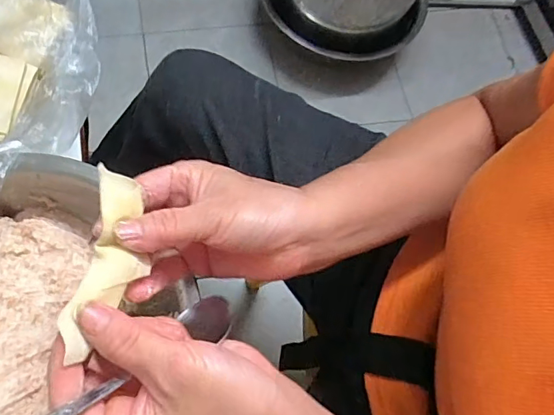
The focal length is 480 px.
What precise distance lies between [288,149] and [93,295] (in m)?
0.289

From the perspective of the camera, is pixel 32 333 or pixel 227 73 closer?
pixel 32 333

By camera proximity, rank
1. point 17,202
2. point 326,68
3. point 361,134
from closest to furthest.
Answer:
point 17,202, point 361,134, point 326,68

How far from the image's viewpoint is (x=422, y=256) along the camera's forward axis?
41.6 centimetres

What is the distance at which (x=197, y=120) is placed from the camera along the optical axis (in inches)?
19.61

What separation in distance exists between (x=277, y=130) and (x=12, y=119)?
25.7 cm

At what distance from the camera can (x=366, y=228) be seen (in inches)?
12.69

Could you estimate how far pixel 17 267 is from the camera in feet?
1.143

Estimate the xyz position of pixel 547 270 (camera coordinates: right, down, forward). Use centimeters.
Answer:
(11.7, 2.7, 24.4)

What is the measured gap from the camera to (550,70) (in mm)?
309

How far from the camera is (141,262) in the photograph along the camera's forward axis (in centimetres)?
26.3

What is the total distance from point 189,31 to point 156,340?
1.083 metres

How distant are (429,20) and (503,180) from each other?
3.944 feet

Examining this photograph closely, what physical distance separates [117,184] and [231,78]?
0.293m

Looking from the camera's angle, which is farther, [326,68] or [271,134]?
[326,68]

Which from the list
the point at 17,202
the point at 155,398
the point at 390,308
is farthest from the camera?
the point at 390,308

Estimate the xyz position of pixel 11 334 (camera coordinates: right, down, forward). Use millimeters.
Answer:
(-193, 93, 327)

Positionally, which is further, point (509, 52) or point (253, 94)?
point (509, 52)

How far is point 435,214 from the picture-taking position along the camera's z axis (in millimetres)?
358

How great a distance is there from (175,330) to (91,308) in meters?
0.051

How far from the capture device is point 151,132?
53.8 cm

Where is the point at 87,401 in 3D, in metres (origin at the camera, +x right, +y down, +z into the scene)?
(-0.092, 0.093, 0.225)

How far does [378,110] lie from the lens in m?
1.227
